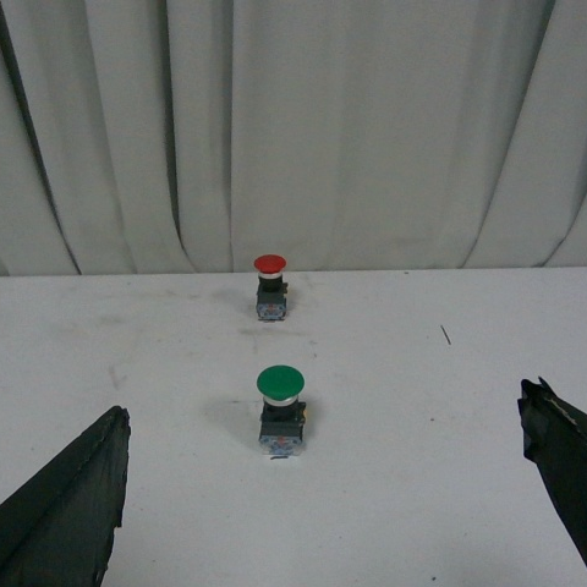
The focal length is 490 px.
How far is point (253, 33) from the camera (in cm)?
51.7
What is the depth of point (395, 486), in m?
0.39
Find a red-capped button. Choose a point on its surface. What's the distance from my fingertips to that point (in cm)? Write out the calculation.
Where the fingertips would meet: pixel (306, 408), depth: about 10.0 cm
Red-capped button: pixel (269, 263), depth: about 57.3 cm
Forward = object depth - fingertip depth = 57.3 - 10.0 = 47.3 cm
Right of the fingertips: about -0.7 cm
Down from the fingertips: about -6.5 cm
Total distance = sqrt(forward^2 + right^2 + down^2) = sqrt(47.3^2 + (-0.7)^2 + (-6.5)^2) = 47.7 cm
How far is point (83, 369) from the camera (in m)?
0.53
